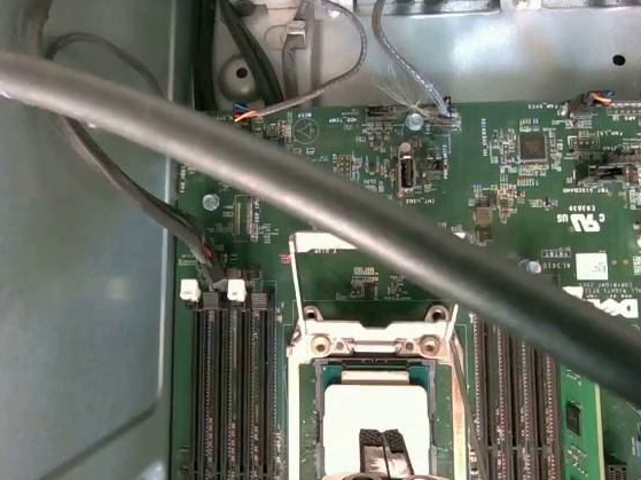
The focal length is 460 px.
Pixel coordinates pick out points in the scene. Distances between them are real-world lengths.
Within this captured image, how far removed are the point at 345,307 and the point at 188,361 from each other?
0.07 m

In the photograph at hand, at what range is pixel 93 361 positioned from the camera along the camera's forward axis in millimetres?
150

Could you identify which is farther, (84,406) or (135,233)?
(135,233)

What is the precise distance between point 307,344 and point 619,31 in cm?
21.1

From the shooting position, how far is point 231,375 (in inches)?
7.94

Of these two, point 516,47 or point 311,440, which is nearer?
point 311,440

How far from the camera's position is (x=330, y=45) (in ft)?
0.75

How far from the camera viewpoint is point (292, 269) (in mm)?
195

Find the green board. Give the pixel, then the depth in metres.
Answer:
[507,193], 0.200 metres

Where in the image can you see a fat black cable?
(302,181)

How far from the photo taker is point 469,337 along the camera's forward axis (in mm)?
195

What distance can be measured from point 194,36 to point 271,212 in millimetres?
103

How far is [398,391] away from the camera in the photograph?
0.615 feet

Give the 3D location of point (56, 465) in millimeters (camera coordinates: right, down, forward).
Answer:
(-76, 65, 132)

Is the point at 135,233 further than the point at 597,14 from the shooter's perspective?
No

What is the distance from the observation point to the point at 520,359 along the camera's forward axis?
0.19m

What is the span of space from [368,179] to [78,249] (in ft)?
0.40

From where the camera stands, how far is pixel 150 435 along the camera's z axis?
0.19 metres

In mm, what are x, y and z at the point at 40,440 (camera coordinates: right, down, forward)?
(-77, 55, 125)
